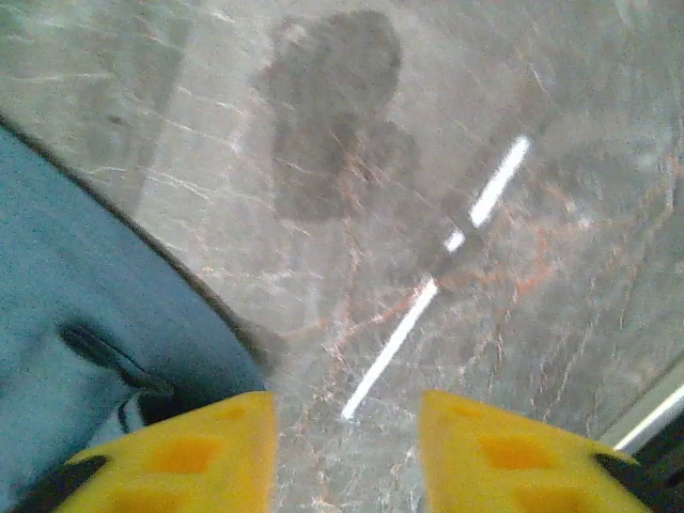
Can you tell if pixel (21, 268) is more than 3 inches away from the camera?
A) No
B) Yes
B

Looking at this photo, what's the depth of pixel (43, 128)?
A) 5.4 inches
B) 3.7 inches
A

Figure out the depth difference between pixel (294, 470) and the closer pixel (638, 232)
A) 1.4 inches
B) 3.1 inches
C) 2.1 inches
D) 4.6 inches
C

I need to know if pixel (77, 97) is closer than 3 inches to the camera.
A) Yes
B) No
B

How far from the camera would you say pixel (657, 277) is?
A) 30.6 inches
B) 13.9 inches
C) 6.3 inches
D) 67.1 inches
C

dist pixel (21, 268) to pixel (77, 97)?
A) 2.8 inches
B) 4.6 inches
A

How distant is pixel (638, 232) from pixel (657, 277)?
A) 0.9 inches
B) 0.5 inches
C) 1.5 inches
A

